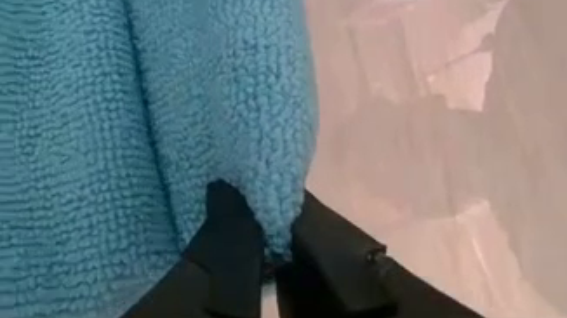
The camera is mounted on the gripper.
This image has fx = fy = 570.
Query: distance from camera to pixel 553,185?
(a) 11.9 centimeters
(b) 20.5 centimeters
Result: (b) 20.5 centimeters
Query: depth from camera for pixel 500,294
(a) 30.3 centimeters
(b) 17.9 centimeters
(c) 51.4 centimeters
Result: (b) 17.9 centimeters
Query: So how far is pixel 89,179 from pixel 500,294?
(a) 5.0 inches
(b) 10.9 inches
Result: (a) 5.0 inches
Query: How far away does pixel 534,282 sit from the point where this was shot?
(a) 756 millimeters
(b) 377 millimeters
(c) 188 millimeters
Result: (c) 188 millimeters
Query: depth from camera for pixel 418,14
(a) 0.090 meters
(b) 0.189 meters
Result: (b) 0.189 meters
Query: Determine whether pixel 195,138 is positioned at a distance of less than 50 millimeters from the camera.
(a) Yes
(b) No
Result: (b) No
